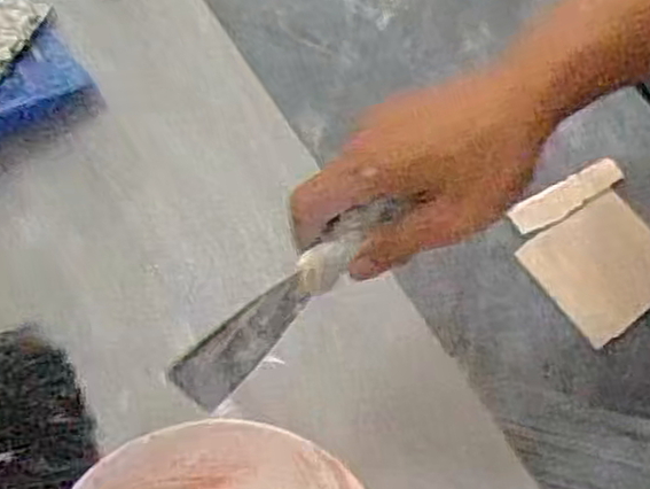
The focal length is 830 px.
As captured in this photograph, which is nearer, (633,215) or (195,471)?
(195,471)

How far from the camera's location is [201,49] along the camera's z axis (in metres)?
0.712

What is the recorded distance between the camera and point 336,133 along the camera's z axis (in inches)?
27.35

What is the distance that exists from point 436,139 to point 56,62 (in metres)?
0.413

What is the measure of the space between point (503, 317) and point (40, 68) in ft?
1.394

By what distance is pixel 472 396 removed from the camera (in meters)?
0.617

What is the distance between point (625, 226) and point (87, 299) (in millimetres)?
427

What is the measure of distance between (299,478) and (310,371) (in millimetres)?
82

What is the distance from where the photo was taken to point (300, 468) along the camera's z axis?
556 mm

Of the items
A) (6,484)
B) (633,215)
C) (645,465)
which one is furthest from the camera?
(633,215)

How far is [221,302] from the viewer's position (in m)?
0.641

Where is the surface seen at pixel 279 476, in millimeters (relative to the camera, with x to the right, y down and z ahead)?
(-32, 160, 565)

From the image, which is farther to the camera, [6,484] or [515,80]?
[6,484]

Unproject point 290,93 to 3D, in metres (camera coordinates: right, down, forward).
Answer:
(-0.029, -0.128, 0.710)

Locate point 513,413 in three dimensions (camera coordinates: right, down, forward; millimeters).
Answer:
(139, 125, 612)

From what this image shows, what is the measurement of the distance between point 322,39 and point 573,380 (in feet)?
1.160

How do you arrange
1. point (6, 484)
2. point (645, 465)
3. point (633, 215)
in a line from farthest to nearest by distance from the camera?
point (633, 215) → point (645, 465) → point (6, 484)

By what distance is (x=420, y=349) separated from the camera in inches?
24.54

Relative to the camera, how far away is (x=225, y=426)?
552mm

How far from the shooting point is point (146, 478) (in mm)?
549

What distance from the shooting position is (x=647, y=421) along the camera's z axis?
612 millimetres

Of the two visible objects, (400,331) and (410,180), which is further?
(400,331)

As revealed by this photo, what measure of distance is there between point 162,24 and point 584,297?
0.415 metres
